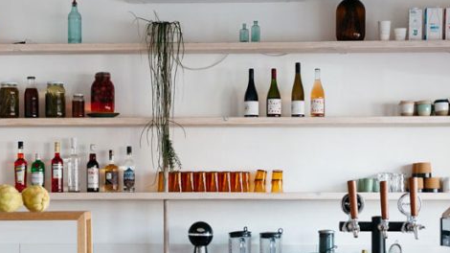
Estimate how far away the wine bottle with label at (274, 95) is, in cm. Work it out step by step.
Edges: (274, 68), (274, 117)
Actual size ~ 27.3 cm
Size in the image = 117 - 68 = 49 px
Focal length ~ 770 px
Distance from the camera = focal length * actual size / size in the image = 770 * 27.3 / 49 = 429.0 cm
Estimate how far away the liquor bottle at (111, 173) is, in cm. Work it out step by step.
Edges: (111, 149), (111, 192)
Actual size ~ 24.1 cm
Size in the image = 192 - 149 = 43 px
Distance from the camera = focal length * actual size / size in the image = 770 * 24.1 / 43 = 431.6 cm
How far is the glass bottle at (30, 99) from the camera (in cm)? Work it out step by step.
Edges: (31, 76), (31, 118)
Actual size ~ 23.8 cm
Size in the image = 118 - 76 = 42 px
Distance from the camera = focal length * actual size / size in the image = 770 * 23.8 / 42 = 436.3 cm
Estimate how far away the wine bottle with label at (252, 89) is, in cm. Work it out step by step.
Edges: (251, 68), (251, 117)
Actual size ~ 27.4 cm
Size in the image = 117 - 68 = 49 px
Distance from the camera = focal length * actual size / size in the image = 770 * 27.4 / 49 = 430.6 cm
